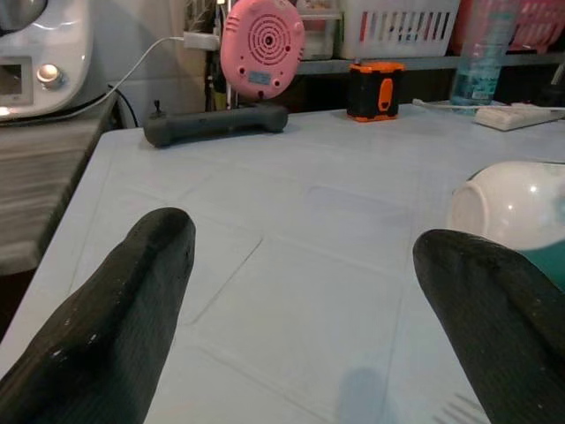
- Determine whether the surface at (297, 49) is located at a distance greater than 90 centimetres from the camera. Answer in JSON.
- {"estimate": false}
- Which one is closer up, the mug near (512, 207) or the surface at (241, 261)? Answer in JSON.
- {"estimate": "mug near (512, 207)"}
